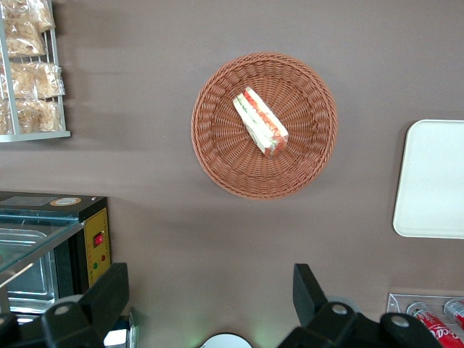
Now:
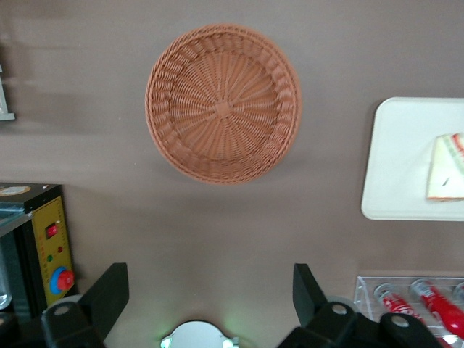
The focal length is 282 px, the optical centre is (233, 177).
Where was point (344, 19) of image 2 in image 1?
[376, 47]
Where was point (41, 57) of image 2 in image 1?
[98, 81]
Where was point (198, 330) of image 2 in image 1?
[228, 343]
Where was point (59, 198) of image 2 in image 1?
[105, 209]
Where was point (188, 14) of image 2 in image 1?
[232, 43]
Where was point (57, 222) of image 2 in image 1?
[102, 232]
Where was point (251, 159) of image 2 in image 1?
[287, 176]
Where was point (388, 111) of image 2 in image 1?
[420, 132]
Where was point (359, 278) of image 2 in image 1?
[390, 295]
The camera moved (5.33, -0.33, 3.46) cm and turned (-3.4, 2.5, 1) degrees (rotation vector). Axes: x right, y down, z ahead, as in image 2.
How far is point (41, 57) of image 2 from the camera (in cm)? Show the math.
Same point in image 1: (98, 81)
Lens distortion: small
Corrected for the turn = (98, 81) rotated by (3.4, -2.5, -1) degrees = (77, 62)
Disparity in x = 77 - 41 = 36 px
Pixels from centre = 77 - 233 = -156 px
Depth = (focal length * move right - pixels from centre * move ahead) / disparity = (282 * 5.33 - (-156) * 3.46) / 36 = (1503.06 - (-539.76)) / 36 = 2042.82 / 36 = 56.7 cm
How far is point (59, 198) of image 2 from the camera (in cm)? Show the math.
Same point in image 1: (105, 209)
Lens distortion: small
Corrected for the turn = (105, 209) rotated by (3.4, -2.5, -1) degrees = (91, 195)
Disparity in x = 91 - 59 = 32 px
Pixels from centre = 91 - 233 = -142 px
Depth = (focal length * move right - pixels from centre * move ahead) / disparity = (282 * 5.33 - (-142) * 3.46) / 32 = (1503.06 - (-491.32)) / 32 = 1994.38 / 32 = 62.3 cm
